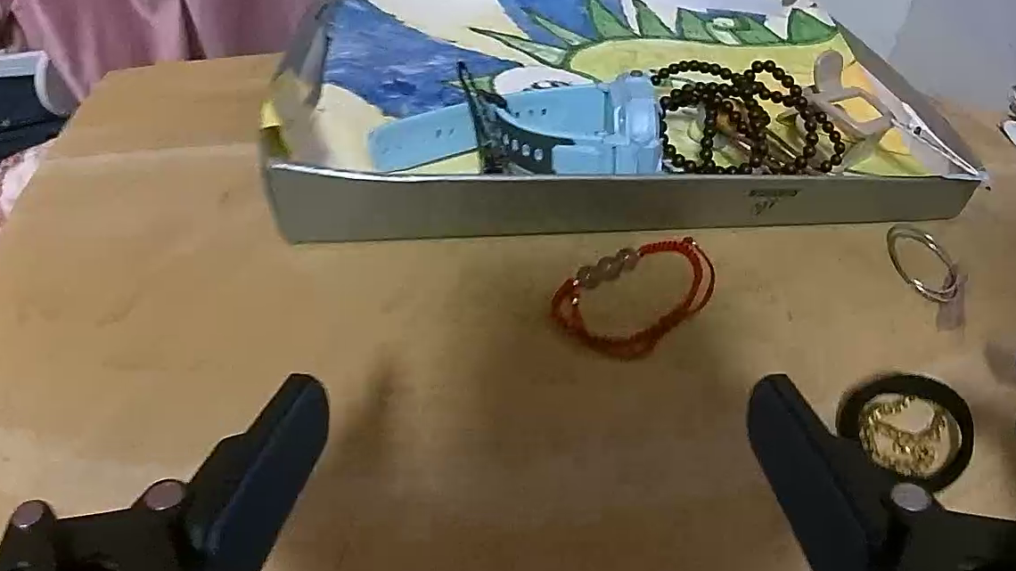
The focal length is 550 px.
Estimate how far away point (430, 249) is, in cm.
19.1
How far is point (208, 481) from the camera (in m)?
0.069
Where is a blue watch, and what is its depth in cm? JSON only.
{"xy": [547, 138], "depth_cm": 19.3}
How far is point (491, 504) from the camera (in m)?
0.132
